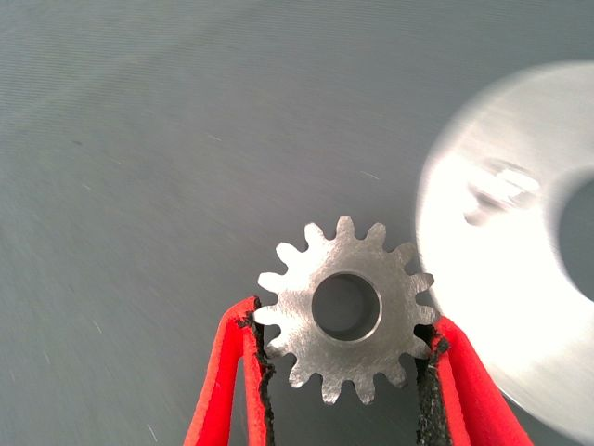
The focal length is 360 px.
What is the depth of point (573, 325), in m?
0.118
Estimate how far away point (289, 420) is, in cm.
12.1
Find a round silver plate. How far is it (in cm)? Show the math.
Position in the image: (504, 171)
Endpoints: (505, 80), (505, 392)
Size in the image = 392 - 80 = 312 px
Actual size ~ 11.3 cm
Distance = focal length * actual size / size in the image = 360 * 11.3 / 312 = 13.0 cm
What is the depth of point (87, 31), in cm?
14.8
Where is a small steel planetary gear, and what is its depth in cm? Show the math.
Position in the image: (341, 361)
Endpoints: (269, 355), (407, 274)
Size in the image = sqrt((407 - 269)**2 + (355 - 274)**2) = 160 px
Actual size ~ 3.5 cm
Distance = focal length * actual size / size in the image = 360 * 3.5 / 160 = 7.9 cm
